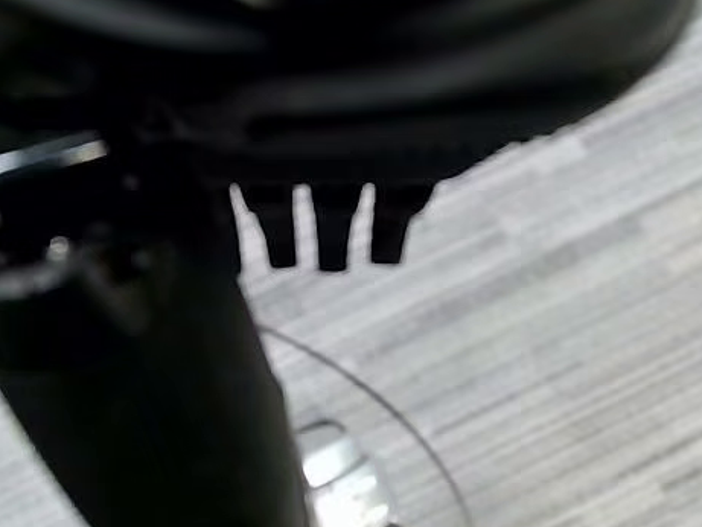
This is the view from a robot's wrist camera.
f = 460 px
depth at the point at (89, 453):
7.7 cm
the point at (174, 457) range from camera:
8.2 cm
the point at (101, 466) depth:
7.9 cm
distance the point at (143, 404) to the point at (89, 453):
1.5 cm
